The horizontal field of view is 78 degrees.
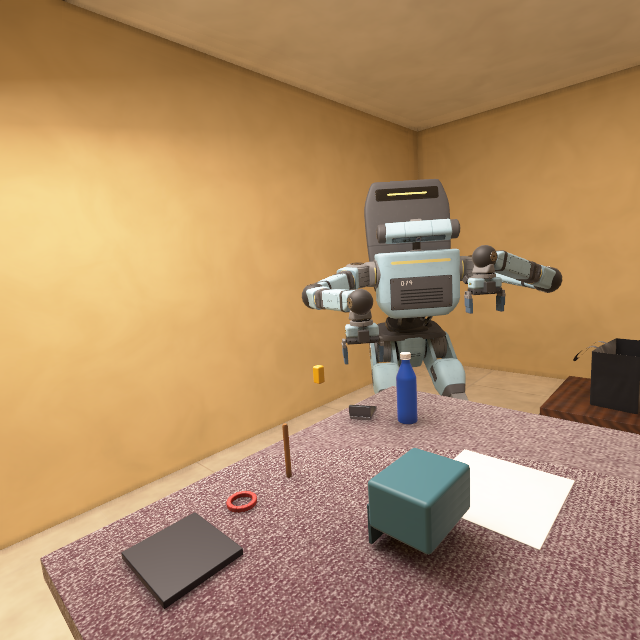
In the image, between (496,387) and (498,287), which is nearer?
(498,287)

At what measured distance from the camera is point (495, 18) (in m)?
2.290

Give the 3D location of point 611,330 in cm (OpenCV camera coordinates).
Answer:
(248.6, 9.0, 338.9)

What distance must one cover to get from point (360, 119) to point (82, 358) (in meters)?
2.994

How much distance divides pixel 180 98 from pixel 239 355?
1.639m

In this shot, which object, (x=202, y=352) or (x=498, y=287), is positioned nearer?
(x=498, y=287)

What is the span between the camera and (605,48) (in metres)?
2.730

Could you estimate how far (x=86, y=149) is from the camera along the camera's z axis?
79.44 inches

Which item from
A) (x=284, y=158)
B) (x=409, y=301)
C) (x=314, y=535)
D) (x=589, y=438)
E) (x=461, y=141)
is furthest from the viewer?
(x=461, y=141)

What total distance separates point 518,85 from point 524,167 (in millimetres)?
701

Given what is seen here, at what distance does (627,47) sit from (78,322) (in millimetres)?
3913

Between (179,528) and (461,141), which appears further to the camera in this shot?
(461,141)

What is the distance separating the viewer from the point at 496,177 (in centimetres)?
382.9

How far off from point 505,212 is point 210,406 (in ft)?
10.529

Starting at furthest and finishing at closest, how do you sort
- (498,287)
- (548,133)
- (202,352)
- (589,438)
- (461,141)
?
(461,141), (548,133), (202,352), (498,287), (589,438)

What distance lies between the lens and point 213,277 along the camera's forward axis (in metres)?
2.589

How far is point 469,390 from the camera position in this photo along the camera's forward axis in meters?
3.568

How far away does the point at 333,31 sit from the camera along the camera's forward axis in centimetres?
231.5

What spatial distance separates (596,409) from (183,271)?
2.306 m

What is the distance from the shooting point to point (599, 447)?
1016 mm

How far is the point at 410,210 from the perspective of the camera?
1.990 m

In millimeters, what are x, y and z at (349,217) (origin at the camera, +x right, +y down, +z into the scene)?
(264, -918, 3558)

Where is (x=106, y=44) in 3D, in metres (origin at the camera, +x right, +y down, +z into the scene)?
(-1.106, -1.427, 2.058)
